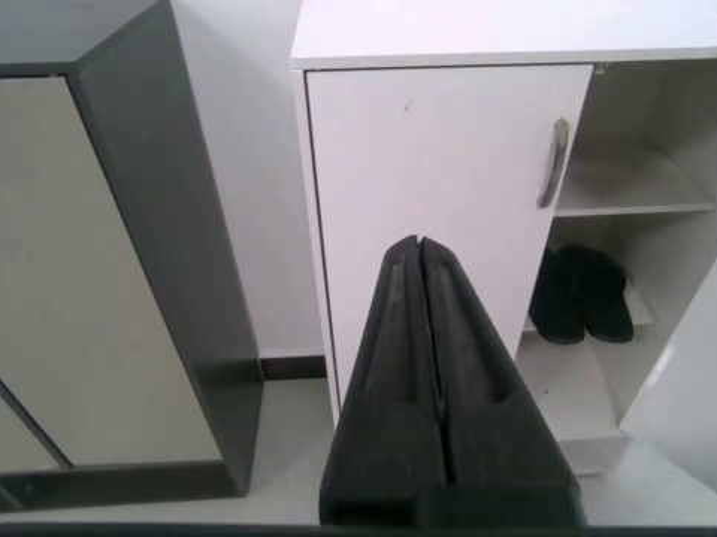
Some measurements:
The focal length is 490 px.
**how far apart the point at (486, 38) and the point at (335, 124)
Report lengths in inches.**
6.7

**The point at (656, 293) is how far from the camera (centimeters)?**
75.8

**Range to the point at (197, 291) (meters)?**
0.753

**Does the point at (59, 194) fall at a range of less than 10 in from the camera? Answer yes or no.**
No.

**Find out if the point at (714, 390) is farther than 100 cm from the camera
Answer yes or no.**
No.

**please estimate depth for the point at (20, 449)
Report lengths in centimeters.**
80.5

